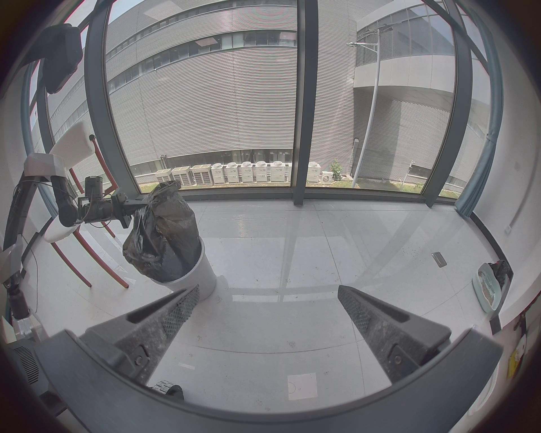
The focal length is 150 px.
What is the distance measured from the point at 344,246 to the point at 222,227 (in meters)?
0.72

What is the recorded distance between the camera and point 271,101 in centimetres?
73.3

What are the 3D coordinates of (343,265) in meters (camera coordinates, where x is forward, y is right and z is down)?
(0.667, 0.365, 0.241)

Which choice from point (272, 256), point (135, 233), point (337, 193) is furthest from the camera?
point (337, 193)

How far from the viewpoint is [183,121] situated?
2.521 ft

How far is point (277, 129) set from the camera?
0.85 metres

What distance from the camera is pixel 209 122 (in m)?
0.80

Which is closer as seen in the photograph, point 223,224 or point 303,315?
point 303,315

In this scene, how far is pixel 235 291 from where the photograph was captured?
0.58 m

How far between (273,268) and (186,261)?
0.39m

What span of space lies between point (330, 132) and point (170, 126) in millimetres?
1069

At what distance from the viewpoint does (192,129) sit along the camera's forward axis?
0.81 meters

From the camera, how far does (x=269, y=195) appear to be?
1.08 metres

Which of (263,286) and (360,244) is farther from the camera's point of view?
(360,244)

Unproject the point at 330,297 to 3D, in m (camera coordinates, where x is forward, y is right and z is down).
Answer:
(0.553, 0.259, 0.345)

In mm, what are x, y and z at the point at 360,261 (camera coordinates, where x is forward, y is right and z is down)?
(672, 472, 232)

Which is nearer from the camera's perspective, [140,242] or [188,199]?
[140,242]

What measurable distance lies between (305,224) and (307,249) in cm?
18.7

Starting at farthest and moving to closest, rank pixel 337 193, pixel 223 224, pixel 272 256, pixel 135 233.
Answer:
pixel 337 193 > pixel 223 224 > pixel 272 256 > pixel 135 233

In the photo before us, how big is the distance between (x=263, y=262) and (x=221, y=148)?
781 millimetres

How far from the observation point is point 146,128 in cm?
75.2

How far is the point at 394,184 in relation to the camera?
1.06 meters

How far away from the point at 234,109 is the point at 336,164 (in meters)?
0.78
